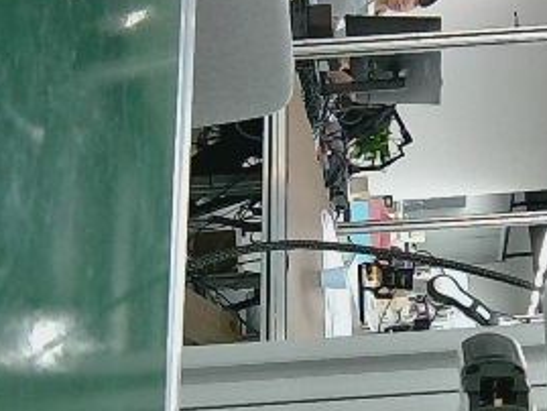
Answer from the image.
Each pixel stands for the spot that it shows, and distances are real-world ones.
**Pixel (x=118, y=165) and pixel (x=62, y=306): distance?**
6.1 cm

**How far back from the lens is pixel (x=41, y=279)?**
23.1 cm

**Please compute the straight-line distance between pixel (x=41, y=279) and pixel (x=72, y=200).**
2.8 cm

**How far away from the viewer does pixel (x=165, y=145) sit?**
34.2 cm

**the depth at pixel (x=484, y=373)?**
22.8 cm

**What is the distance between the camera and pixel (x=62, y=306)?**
24.1 cm

